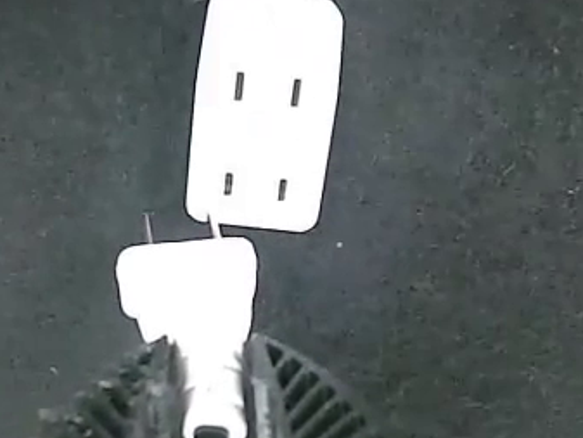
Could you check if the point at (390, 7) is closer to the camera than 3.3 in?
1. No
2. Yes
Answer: 1
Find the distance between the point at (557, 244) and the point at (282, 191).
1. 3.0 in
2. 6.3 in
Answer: 1
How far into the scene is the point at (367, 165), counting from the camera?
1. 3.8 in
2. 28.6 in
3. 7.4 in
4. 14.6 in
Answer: 3
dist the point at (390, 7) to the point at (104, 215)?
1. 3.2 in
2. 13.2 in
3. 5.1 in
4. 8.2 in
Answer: 1
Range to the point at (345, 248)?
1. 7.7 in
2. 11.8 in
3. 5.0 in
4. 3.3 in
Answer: 1
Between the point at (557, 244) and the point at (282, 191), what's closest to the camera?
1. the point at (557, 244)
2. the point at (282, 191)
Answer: 2
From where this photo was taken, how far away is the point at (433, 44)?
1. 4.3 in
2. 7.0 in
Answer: 2
